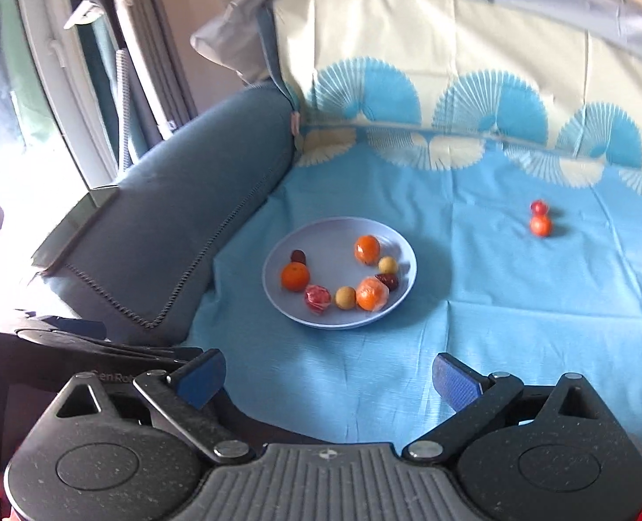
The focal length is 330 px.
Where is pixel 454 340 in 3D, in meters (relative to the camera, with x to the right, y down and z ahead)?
(0.150, 0.089, 0.341)

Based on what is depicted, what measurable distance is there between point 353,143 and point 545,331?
0.577 m

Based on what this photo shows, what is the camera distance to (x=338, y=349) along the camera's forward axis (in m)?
0.358

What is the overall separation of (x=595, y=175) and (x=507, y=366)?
0.548 meters

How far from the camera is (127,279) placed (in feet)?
1.097

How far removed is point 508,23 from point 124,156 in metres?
0.960

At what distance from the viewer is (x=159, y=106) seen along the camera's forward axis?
0.770 meters

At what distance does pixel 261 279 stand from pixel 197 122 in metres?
0.356

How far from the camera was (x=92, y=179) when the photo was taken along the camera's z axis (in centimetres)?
96.2

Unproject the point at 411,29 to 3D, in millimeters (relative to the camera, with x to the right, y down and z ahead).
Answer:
(189, -499, 558)

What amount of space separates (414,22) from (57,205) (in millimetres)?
1291

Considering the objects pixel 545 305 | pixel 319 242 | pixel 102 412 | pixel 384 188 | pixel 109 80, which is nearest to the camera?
pixel 102 412

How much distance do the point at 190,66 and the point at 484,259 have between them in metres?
1.081

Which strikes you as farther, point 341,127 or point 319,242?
point 341,127

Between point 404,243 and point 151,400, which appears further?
point 404,243

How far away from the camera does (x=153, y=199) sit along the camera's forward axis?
1.307 feet

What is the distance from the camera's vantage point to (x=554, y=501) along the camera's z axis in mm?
33

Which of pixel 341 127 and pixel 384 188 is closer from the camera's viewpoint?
pixel 384 188

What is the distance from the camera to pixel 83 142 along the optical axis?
2.896ft

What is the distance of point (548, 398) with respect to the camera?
67mm

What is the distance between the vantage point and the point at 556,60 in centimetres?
47.6

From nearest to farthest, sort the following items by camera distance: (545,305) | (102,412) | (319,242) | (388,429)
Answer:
1. (102,412)
2. (388,429)
3. (545,305)
4. (319,242)

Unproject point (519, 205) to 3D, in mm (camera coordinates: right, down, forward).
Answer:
(344, -101, 494)
